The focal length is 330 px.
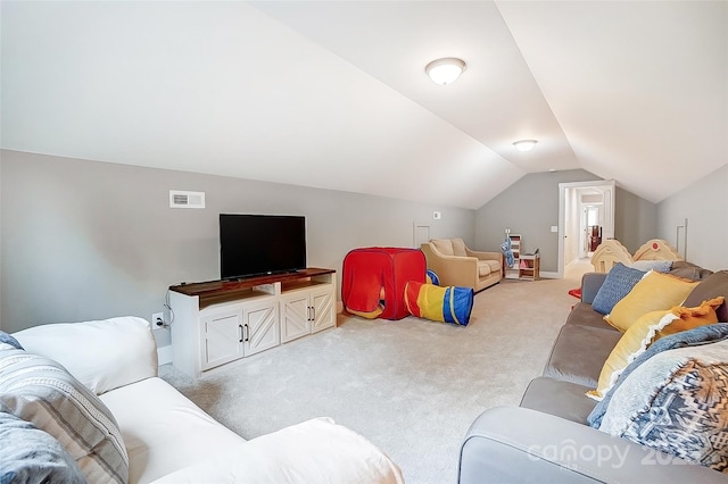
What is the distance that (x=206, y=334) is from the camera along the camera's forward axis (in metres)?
2.70

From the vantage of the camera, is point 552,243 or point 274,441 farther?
point 552,243

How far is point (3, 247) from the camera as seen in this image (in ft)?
7.08

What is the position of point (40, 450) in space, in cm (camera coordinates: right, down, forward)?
(-59, 38, 60)

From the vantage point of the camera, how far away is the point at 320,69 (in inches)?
97.0

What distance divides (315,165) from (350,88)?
1.14 m

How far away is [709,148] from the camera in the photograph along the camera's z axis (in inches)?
105

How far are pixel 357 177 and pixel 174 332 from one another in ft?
8.88

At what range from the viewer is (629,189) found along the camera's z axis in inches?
255

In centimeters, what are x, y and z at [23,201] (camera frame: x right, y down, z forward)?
(-227, -27, 222)

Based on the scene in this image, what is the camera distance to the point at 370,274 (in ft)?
14.1

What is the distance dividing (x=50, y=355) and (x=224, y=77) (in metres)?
1.87

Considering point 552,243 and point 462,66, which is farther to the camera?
point 552,243

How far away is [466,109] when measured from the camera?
346 centimetres

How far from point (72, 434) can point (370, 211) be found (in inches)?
173

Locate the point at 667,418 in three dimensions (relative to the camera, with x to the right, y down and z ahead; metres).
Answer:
(0.72, 0.42, 0.79)

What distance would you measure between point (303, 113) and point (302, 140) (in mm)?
392

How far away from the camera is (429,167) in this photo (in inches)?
197

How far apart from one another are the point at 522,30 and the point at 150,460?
106 inches

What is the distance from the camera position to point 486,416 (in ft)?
3.24

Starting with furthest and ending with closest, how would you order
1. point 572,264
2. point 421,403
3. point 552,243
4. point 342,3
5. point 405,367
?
point 572,264 > point 552,243 > point 405,367 > point 421,403 > point 342,3

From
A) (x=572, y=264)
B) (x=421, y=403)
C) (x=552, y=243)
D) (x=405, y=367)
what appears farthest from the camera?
(x=572, y=264)

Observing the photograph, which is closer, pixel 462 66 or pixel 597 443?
pixel 597 443
